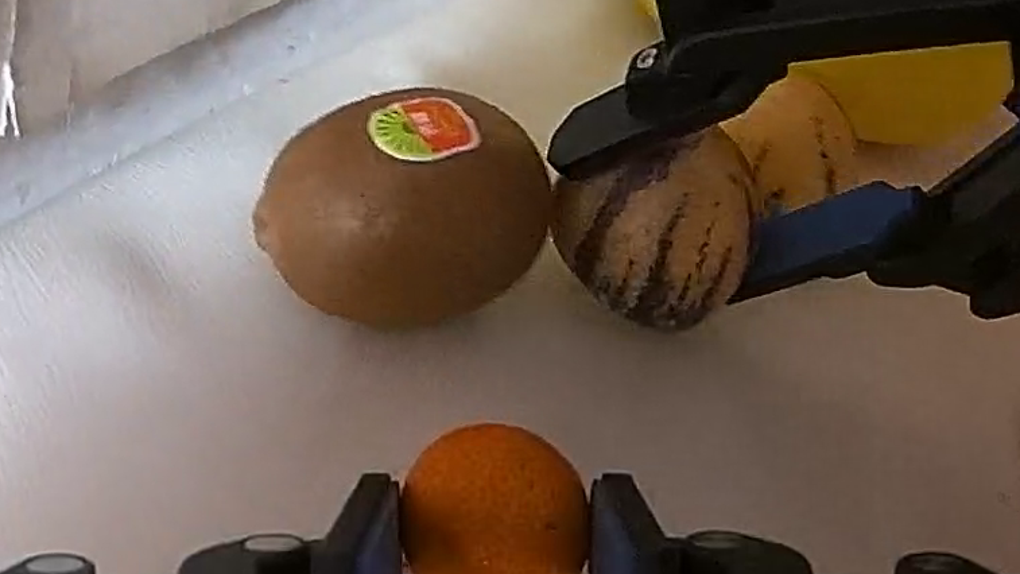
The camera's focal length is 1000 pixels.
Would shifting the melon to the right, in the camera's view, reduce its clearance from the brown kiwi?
no

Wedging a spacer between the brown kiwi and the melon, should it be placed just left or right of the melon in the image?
left

